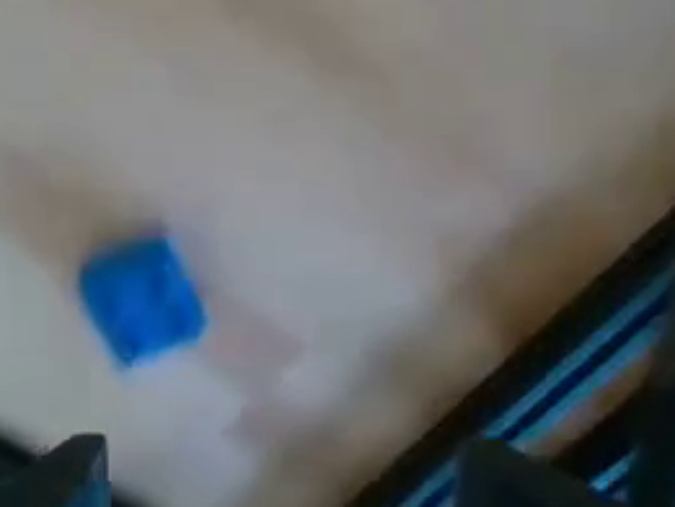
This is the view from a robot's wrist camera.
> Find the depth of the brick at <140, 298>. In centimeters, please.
27.3 cm.
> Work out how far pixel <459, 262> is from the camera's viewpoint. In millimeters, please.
308 mm.
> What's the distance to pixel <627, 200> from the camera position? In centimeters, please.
30.9 cm.
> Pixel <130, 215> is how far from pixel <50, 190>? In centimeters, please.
2.8 cm.
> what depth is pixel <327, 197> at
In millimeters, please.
287 mm.
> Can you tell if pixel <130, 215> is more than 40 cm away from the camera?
No.
